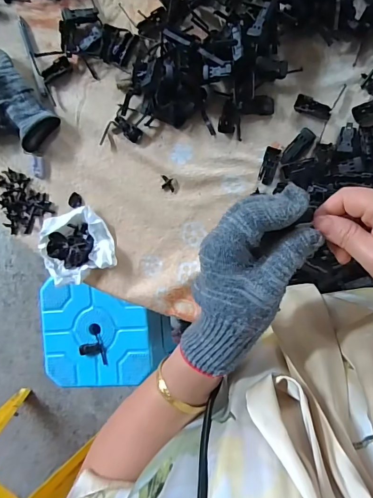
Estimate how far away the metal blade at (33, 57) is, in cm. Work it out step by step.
Edge pixels: (22, 18), (52, 107)
Actual span: about 13.5 cm
Span in pixels = sqrt((52 - 22)^2 + (107 - 18)^2) = 94 px
Focal length: about 380 px
Depth = focal length * actual span / span in pixels = 380 * 13.5 / 94 = 54.6 cm
